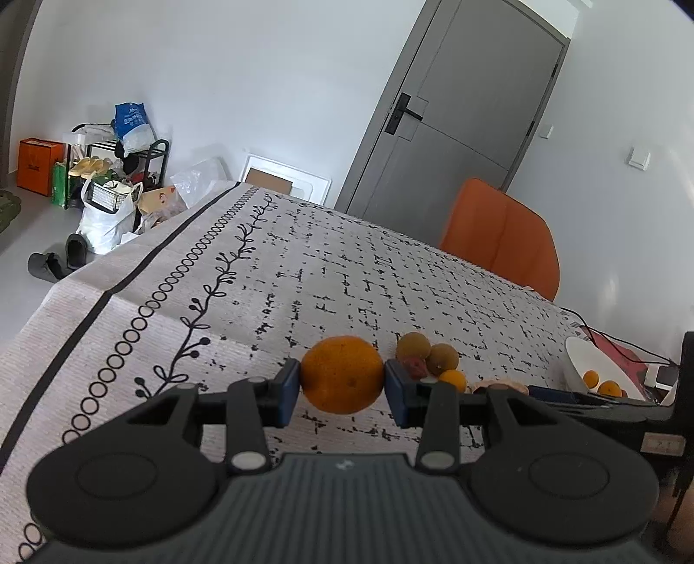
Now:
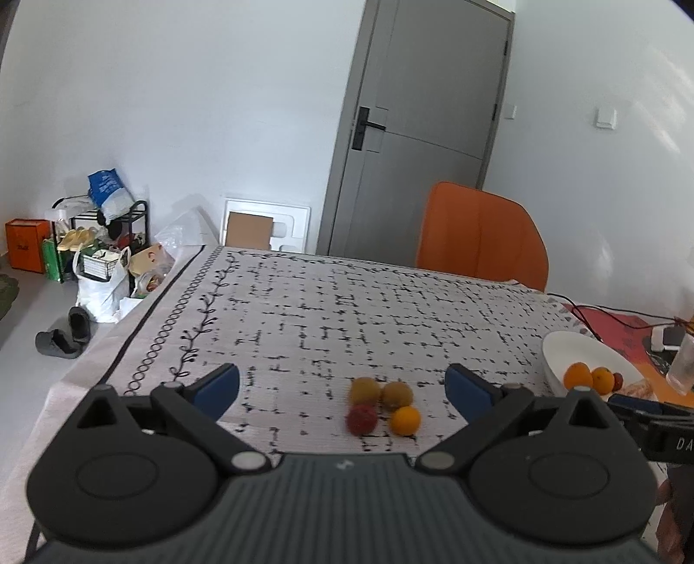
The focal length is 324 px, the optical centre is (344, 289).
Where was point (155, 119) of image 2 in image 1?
[194, 62]
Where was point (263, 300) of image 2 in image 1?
[303, 242]
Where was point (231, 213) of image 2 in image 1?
[251, 169]
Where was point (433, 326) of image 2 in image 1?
[465, 305]
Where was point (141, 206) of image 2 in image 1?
[162, 146]
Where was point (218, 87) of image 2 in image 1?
[265, 44]
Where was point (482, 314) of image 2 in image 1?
[506, 307]
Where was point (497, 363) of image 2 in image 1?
[522, 353]
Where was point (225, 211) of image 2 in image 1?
[246, 166]
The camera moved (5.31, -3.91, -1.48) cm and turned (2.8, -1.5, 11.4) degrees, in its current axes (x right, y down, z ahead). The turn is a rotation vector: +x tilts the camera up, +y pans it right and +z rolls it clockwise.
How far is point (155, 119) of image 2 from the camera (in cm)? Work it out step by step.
Same point in image 1: (194, 62)
Lens distortion: too large to triangulate
Depth by eye: about 135.1 cm
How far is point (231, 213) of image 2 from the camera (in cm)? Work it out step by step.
Same point in image 1: (251, 169)
Lens distortion: too large to triangulate
Depth by eye: about 160.7 cm
